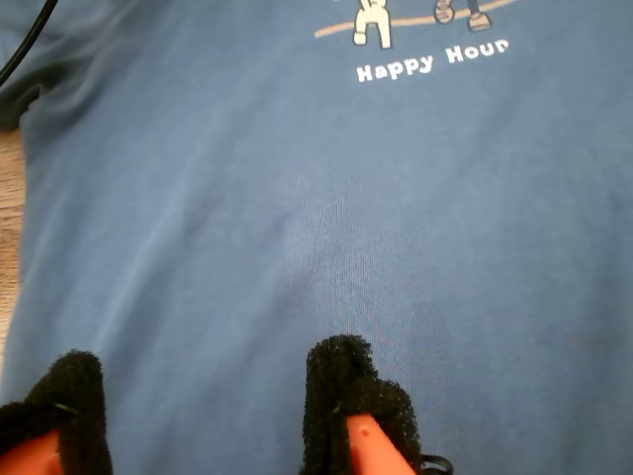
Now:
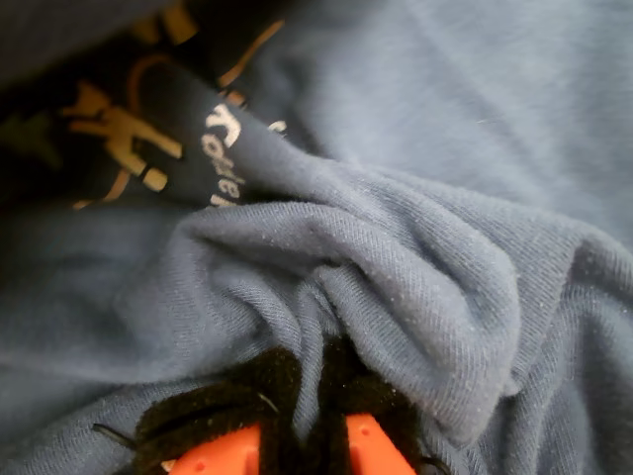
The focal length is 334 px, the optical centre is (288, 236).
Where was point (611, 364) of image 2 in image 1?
out of view
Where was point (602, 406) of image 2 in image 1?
out of view
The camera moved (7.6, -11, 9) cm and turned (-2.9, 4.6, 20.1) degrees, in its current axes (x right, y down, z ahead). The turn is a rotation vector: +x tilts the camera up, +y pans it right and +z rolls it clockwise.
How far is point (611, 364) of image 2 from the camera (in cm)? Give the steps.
Same point in image 1: out of view, so can't triangulate
Estimated depth: about 9.0 cm
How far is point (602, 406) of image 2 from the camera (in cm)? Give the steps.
Same point in image 1: out of view, so can't triangulate
Estimated depth: about 9.1 cm
